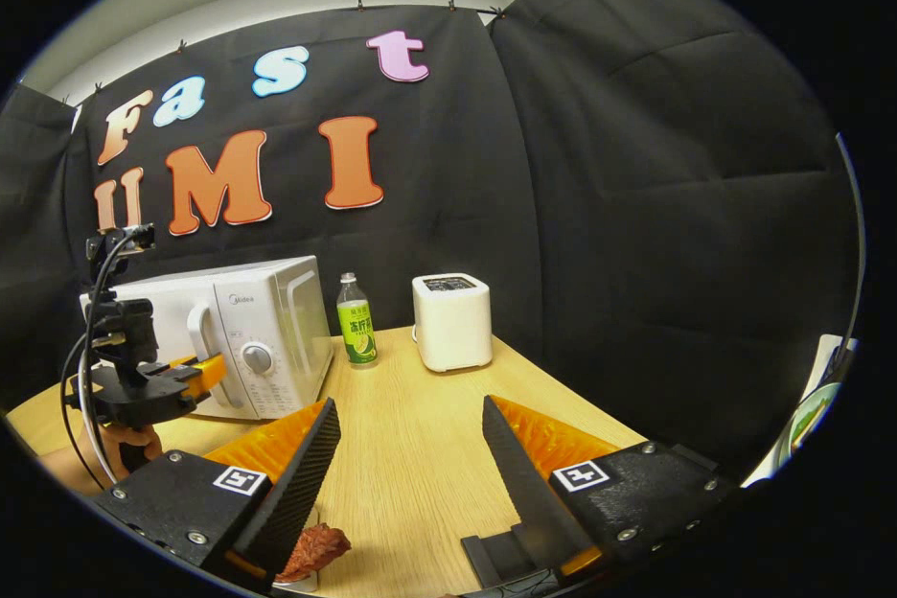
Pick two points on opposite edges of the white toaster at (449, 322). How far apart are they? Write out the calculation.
Physical size ≈ 12.1 cm
Endpoints: (415, 323), (489, 321)
Size in the image = √((489 − 415)² + (323 − 321)²) = 74 px
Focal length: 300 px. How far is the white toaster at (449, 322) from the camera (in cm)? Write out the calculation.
Depth = focal length × physical size ÷ size in the image = 300 × 12.1 ÷ 74 = 49.1 cm
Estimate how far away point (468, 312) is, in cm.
45.8
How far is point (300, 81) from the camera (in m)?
0.70
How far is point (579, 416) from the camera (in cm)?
27.9
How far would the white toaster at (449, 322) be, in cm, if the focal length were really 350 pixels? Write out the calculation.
Depth = focal length × physical size ÷ size in the image = 350 × 12.1 ÷ 74 = 57.2 cm
